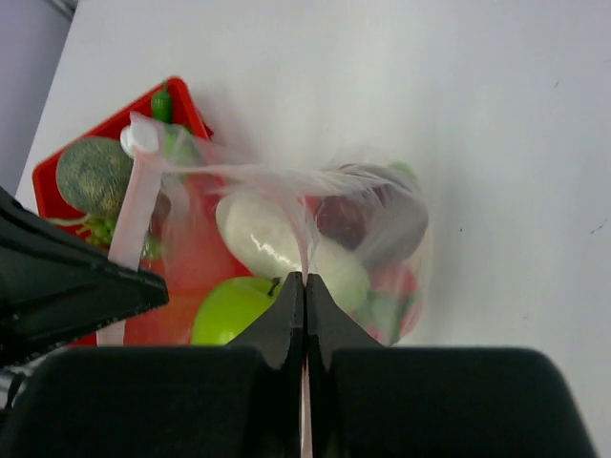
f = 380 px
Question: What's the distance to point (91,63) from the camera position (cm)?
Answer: 71.0 cm.

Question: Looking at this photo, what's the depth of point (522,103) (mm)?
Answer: 463 mm.

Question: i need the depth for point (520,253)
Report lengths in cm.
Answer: 42.7 cm.

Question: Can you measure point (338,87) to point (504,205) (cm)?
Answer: 28.0 cm.

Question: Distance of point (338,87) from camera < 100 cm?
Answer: Yes.

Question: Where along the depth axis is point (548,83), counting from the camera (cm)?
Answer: 46.0 cm.

